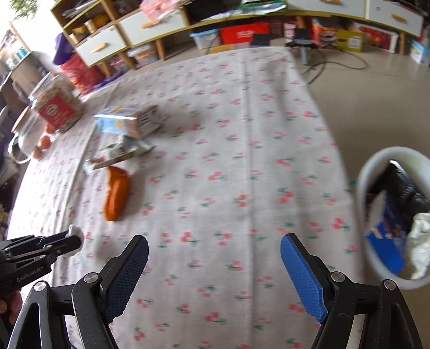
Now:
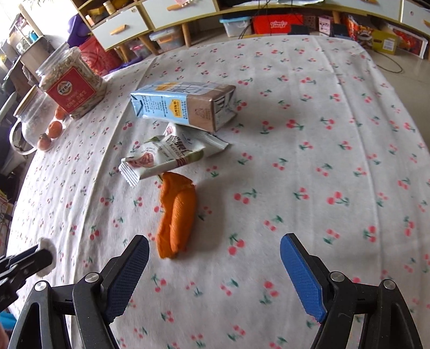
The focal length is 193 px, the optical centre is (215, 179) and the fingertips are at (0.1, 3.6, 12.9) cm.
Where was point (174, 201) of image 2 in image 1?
[114, 184]
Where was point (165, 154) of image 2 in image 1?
[114, 155]
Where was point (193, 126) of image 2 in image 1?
[132, 136]
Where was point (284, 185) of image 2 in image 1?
[181, 170]
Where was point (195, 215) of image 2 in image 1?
[127, 193]
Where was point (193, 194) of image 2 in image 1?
[127, 179]
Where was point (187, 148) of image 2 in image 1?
[126, 150]
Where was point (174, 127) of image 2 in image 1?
[122, 137]
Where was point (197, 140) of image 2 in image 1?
[134, 145]
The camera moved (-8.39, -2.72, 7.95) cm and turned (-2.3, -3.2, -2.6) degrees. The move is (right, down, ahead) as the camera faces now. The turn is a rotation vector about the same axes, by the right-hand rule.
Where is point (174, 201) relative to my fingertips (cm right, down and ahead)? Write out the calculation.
Match in image 1: (114, 184)
Lens distortion: too large to triangulate
Depth ≈ 15.5 cm
Right of the camera = (x − centre x) × depth / focal length = (174 − 215) × 15.5 / 193 = -3.3 cm
Down from the camera = (y − centre y) × depth / focal length = (201 − 179) × 15.5 / 193 = 1.8 cm
From the fingertips = (right, down, depth) − fingertips = (-3.3, 1.8, 15.5) − (0.1, 3.6, 12.9) = (-3.4, -1.8, 2.6) cm
Between the fingers? no
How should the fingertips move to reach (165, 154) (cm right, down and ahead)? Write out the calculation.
Match in image 1: (114, 155)
Lens distortion: too large to triangulate
Depth ≈ 17.0 cm
Right of the camera = (x − centre x) × depth / focal length = (165 − 215) × 17.0 / 193 = -4.4 cm
Down from the camera = (y − centre y) × depth / focal length = (154 − 179) × 17.0 / 193 = -2.2 cm
From the fingertips = (right, down, depth) − fingertips = (-4.4, -2.2, 17.0) − (0.1, 3.6, 12.9) = (-4.5, -5.8, 4.1) cm
Between the fingers? no
